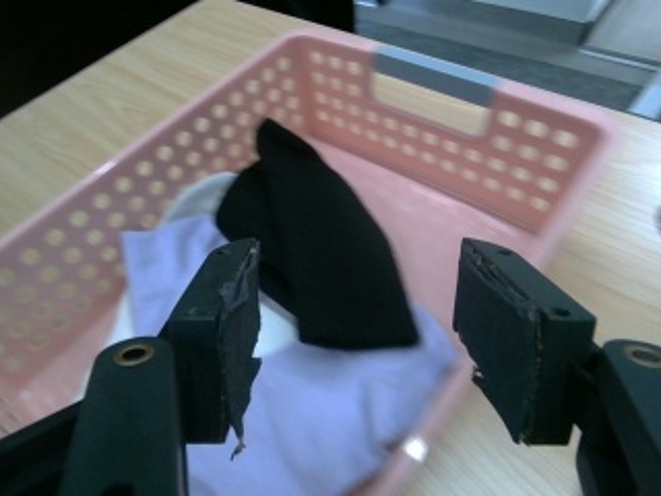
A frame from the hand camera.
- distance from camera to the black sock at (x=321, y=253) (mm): 234
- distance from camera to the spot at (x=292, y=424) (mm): 215
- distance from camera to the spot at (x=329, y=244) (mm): 239
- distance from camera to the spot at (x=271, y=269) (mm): 245
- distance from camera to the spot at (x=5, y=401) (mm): 233
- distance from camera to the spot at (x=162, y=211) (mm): 275
